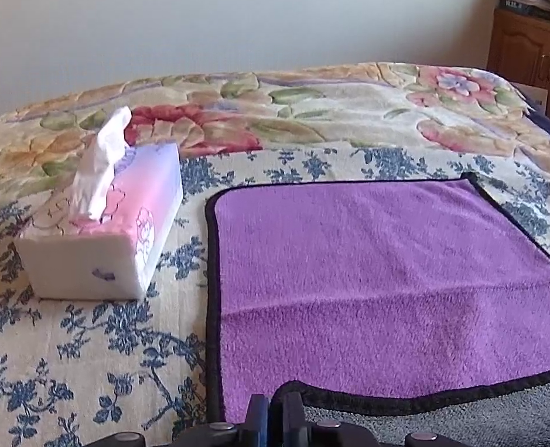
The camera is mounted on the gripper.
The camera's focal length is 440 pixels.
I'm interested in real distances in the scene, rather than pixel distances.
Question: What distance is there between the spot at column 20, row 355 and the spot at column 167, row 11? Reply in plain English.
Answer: The 3D distance between the spot at column 20, row 355 and the spot at column 167, row 11 comes to 57.0 in.

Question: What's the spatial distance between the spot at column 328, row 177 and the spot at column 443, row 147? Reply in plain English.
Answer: The 3D distance between the spot at column 328, row 177 and the spot at column 443, row 147 comes to 9.6 in.

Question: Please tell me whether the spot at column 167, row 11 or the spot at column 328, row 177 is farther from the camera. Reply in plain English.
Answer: Between the spot at column 167, row 11 and the spot at column 328, row 177, the object deeper in the scene is the spot at column 167, row 11.

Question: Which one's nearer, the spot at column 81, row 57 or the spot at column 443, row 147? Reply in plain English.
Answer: Between the spot at column 81, row 57 and the spot at column 443, row 147, the one that comes first in depth is the spot at column 443, row 147.

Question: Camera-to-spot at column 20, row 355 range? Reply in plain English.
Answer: From the look of it, the spot at column 20, row 355 is 9.3 in from the camera.

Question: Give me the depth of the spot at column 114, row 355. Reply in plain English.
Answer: Relative to the camera, the spot at column 114, row 355 sits at a depth of 9.4 in.

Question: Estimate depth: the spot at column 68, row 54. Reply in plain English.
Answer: Looking through the camera, the spot at column 68, row 54 is about 54.5 in away.

